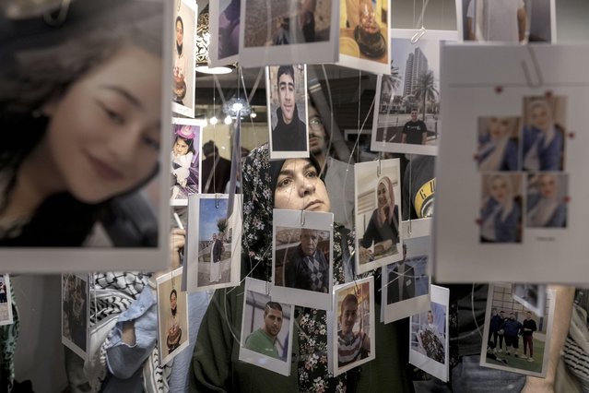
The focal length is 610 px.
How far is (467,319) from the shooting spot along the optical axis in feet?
4.66

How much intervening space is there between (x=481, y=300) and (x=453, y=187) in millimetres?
803

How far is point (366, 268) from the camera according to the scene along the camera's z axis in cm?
115

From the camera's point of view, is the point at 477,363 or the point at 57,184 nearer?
the point at 57,184

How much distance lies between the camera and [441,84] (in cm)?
63

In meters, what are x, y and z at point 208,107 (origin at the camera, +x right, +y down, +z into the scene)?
(-0.21, -0.22, 1.50)

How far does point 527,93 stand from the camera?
620 millimetres

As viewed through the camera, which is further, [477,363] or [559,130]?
[477,363]

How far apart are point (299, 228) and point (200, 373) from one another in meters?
0.69

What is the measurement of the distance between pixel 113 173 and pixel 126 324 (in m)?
0.86

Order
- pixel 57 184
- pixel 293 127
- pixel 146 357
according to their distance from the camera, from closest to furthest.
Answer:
pixel 57 184, pixel 293 127, pixel 146 357

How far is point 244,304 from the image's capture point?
1289 mm

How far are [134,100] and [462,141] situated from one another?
33 cm

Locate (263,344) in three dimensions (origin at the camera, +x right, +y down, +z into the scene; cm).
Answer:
(-6, 30, 126)

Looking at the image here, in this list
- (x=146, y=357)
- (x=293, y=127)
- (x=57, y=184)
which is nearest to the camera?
(x=57, y=184)

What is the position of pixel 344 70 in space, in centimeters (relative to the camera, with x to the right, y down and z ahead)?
(12, -29, 142)

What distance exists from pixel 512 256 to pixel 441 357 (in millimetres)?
727

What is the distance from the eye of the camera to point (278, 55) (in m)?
0.86

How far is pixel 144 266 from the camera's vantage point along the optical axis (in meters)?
0.59

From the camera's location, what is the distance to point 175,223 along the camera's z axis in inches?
58.9

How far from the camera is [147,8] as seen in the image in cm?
60

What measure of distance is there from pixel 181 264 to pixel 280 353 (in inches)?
15.3

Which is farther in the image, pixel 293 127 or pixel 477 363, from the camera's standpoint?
pixel 477 363
